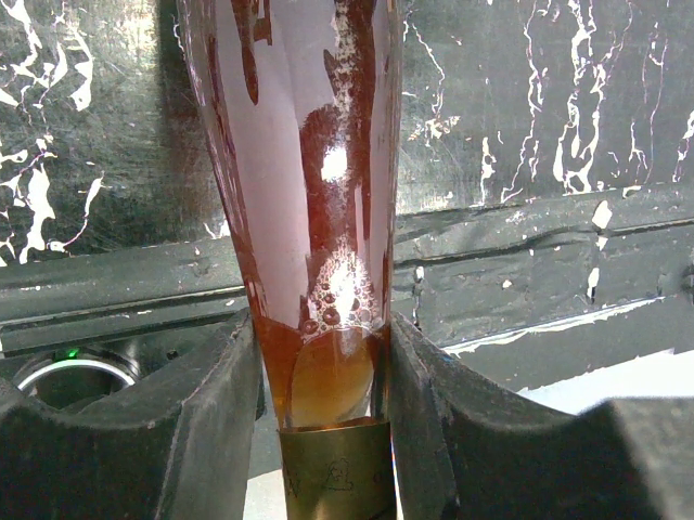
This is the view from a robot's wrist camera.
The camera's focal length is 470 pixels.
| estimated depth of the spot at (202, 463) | 81 millimetres. |
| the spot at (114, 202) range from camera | 230 millimetres. |
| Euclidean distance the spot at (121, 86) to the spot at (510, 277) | 282 millimetres. |
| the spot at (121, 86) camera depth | 219 millimetres. |
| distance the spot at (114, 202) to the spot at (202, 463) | 186 millimetres. |
